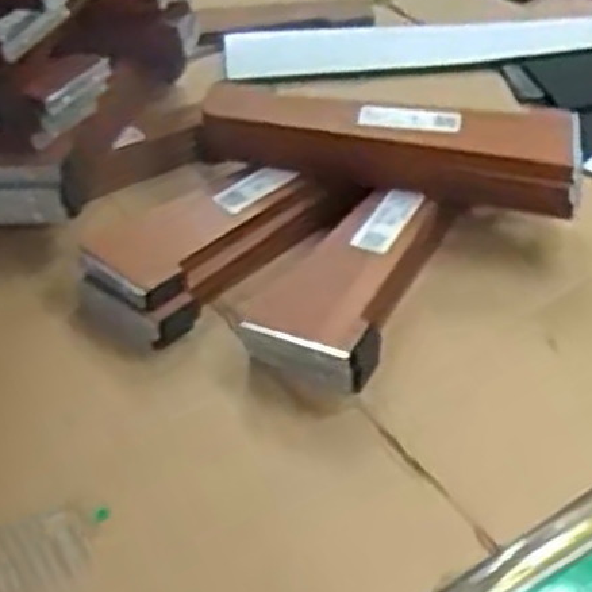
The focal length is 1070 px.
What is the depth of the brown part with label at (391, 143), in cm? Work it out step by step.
Endpoints: (199, 124), (579, 168)
Physical span ≈ 31.2 cm
Span in the image = √((579 − 199)² + (168 − 124)²) = 383 px
Distance from the camera = focal length × physical span / span in the image = 1070 × 31.2 / 383 = 87.2 cm
